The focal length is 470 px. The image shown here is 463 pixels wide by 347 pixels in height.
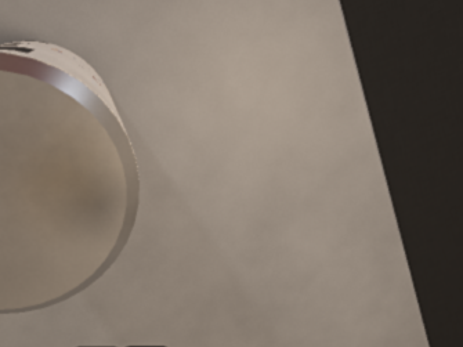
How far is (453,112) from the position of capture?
142.2cm

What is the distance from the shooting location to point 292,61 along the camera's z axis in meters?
0.247

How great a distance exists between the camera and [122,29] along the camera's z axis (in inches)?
8.52

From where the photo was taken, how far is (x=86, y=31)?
212 millimetres

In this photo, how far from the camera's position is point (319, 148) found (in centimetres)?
26.6

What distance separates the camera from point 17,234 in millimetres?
120

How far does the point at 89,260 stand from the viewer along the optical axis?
128 mm

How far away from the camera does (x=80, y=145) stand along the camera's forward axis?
0.119 metres
